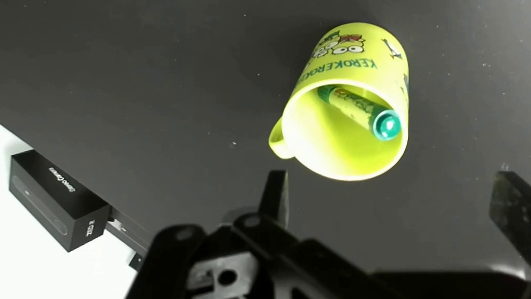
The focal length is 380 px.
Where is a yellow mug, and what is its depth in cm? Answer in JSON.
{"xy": [349, 62], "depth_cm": 25.4}
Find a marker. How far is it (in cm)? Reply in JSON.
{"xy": [355, 108], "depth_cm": 26.3}
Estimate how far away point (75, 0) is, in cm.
34.9
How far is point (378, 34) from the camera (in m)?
0.29
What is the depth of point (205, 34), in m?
0.34
